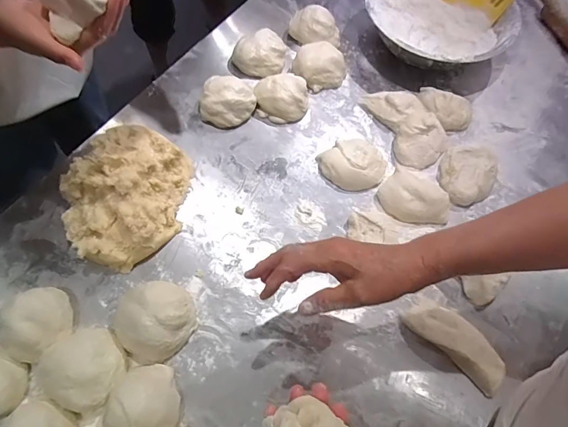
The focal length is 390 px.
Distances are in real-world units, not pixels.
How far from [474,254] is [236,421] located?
1.155 ft

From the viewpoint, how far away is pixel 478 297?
57.3 centimetres

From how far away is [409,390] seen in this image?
0.521 meters

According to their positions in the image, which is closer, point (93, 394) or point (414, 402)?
point (93, 394)

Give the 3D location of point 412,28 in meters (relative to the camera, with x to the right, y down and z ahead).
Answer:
(0.253, -0.364, 0.766)

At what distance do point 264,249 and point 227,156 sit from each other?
0.591ft

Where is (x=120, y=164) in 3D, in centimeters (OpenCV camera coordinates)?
(-23.8, -7.1, 56.8)

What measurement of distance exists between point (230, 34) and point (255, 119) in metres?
0.214

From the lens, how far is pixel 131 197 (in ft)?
1.804

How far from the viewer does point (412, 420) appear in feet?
1.660

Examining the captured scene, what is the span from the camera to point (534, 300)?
57.7 centimetres

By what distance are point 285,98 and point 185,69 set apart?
0.214 metres

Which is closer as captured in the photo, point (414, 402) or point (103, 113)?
point (414, 402)

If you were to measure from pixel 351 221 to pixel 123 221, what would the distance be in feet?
1.097

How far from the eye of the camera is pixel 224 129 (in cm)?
68.2

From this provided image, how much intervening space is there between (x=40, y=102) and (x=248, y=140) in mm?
332

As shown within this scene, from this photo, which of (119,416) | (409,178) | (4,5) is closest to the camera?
(4,5)

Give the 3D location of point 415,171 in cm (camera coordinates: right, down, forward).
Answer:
(22.5, -7.1, 66.5)

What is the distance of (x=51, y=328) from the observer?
497 mm

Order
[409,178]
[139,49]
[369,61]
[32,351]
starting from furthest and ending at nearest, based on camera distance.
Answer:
[139,49], [369,61], [409,178], [32,351]

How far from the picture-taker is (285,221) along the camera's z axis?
2.019 ft

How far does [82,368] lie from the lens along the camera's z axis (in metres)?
0.463

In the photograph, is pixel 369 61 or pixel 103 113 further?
pixel 103 113
